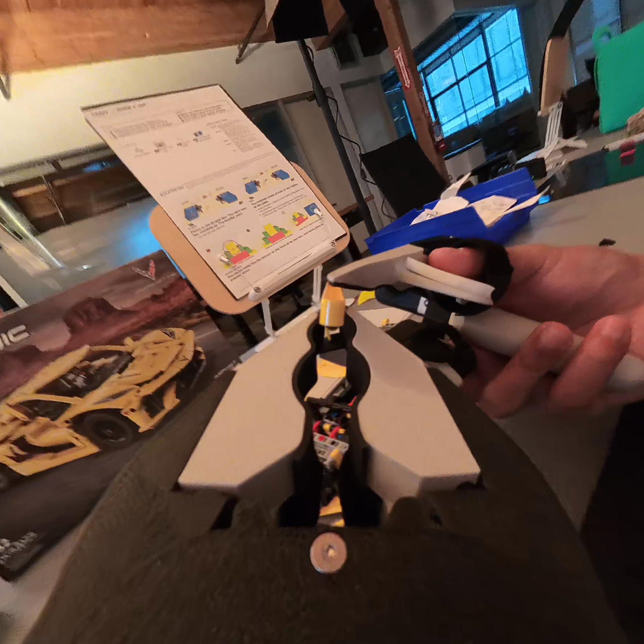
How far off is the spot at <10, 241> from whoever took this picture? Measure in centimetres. 323.9 centimetres
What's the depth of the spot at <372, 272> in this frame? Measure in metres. 0.151 metres
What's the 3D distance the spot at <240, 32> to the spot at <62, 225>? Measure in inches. 120.7 inches
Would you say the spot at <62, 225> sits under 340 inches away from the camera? yep
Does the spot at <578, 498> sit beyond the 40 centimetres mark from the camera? nope
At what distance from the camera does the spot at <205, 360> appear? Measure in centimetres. 53.5 centimetres
